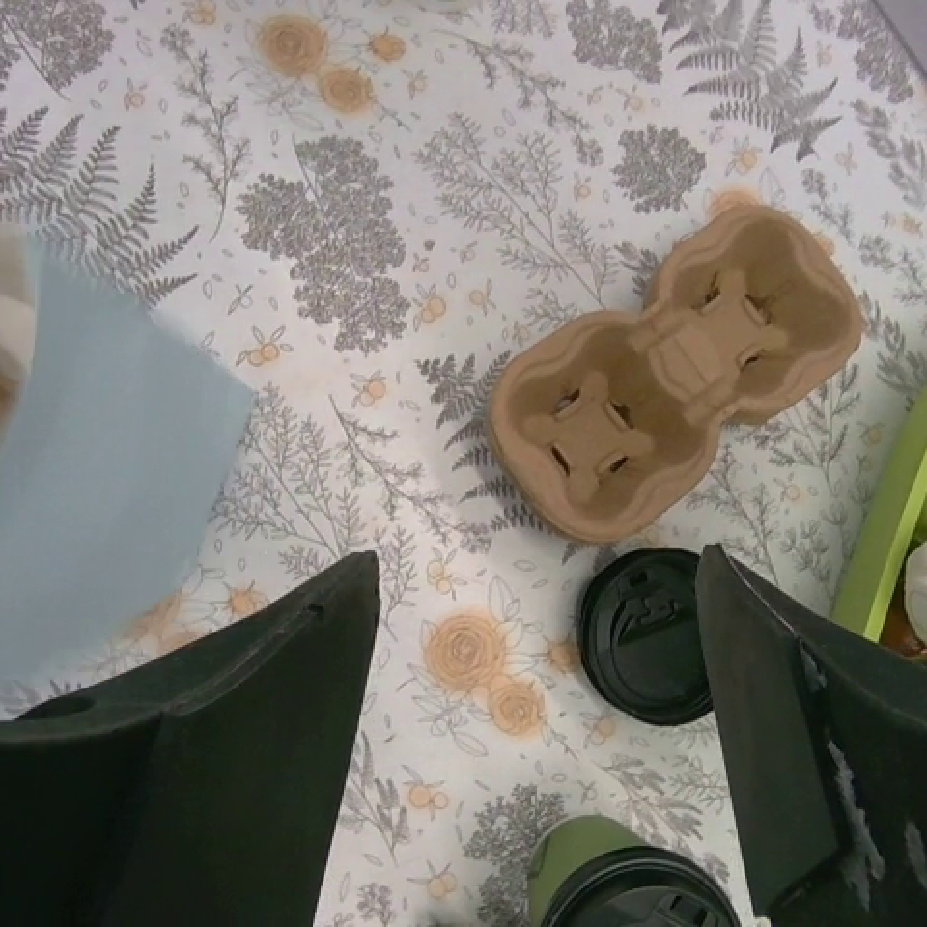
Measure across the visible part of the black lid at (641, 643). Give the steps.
Actual span: about 8.9 cm
Edges: (633, 553), (649, 724)
Apparent span = sqrt((649 - 633)^2 + (724 - 553)^2) = 172 px
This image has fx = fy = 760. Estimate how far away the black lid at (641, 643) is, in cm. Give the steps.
Depth = focal length * actual span / apparent span = 760 * 8.9 / 172 = 39.3 cm
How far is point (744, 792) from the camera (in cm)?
11.7
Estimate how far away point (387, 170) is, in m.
0.44
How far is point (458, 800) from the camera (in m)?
0.40
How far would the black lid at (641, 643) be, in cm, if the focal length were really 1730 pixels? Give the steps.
Depth = focal length * actual span / apparent span = 1730 * 8.9 / 172 = 89.5 cm
